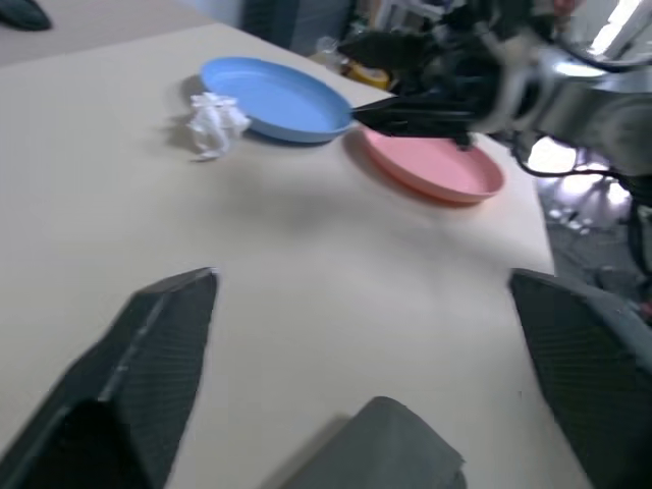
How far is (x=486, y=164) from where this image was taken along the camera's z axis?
0.54 meters

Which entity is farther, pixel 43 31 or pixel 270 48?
pixel 270 48

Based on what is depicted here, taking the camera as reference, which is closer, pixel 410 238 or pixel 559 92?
pixel 559 92

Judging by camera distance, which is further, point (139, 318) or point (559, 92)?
point (559, 92)

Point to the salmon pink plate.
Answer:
(433,168)

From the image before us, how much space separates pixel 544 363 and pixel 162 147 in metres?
0.36

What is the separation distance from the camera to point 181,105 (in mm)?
438

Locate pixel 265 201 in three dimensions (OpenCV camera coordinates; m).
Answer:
(-0.052, -0.041, 0.351)

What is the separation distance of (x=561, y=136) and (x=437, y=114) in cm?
10.3

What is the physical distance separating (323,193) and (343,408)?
0.22 meters

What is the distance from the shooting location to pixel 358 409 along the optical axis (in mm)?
226

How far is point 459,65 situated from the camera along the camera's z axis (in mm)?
271

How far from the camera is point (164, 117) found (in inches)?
16.11

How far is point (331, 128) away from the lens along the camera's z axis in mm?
493

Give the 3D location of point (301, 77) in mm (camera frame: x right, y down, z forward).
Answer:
(-33, -244, 569)

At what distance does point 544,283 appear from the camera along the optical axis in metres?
0.09

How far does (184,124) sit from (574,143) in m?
0.35

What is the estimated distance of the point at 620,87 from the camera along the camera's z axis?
0.888ft
